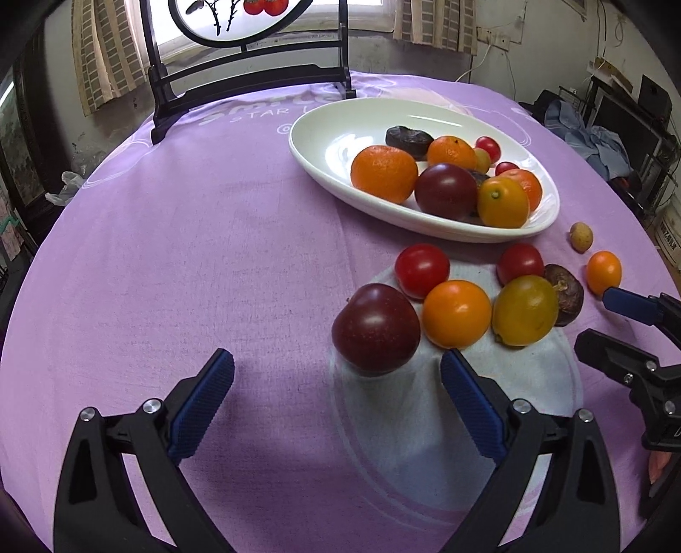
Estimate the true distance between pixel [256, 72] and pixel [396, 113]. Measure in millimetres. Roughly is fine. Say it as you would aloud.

Two hundred seventy-six millimetres.

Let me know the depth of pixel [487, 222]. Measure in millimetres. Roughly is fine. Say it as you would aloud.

One hundred thirty-six millimetres.

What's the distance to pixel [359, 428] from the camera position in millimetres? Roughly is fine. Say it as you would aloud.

One hundred four millimetres.

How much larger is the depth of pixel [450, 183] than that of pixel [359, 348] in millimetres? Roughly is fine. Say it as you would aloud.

Thirty-six millimetres.

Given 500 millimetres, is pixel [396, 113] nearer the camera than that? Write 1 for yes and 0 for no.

1

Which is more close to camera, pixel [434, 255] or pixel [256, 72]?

Pixel [434, 255].

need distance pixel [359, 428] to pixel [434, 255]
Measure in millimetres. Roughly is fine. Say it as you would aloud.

Ninety-four millimetres.

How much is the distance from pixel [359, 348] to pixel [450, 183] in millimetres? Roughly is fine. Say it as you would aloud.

One hundred nine millimetres.

